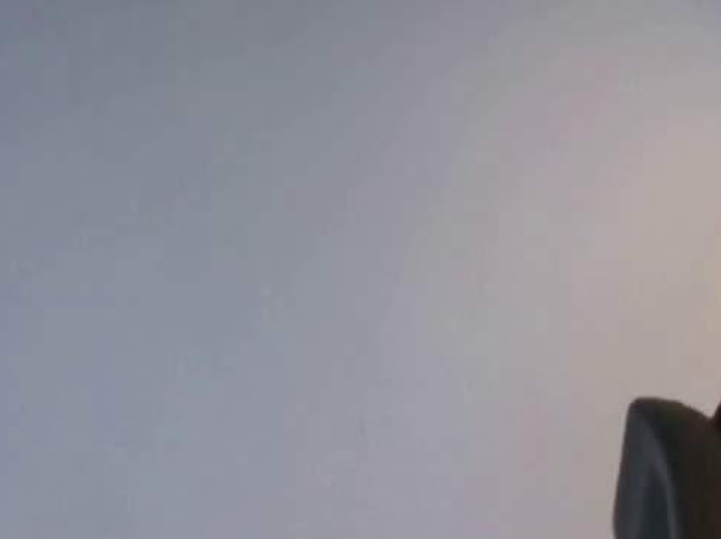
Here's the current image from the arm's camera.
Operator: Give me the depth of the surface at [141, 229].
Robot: Roughly 634 mm.
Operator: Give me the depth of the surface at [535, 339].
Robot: Roughly 705 mm.
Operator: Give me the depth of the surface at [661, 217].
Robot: Roughly 764 mm.
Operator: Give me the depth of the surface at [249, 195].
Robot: Roughly 662 mm.
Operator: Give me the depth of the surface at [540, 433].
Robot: Roughly 691 mm.
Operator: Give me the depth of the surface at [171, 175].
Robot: Roughly 648 mm.
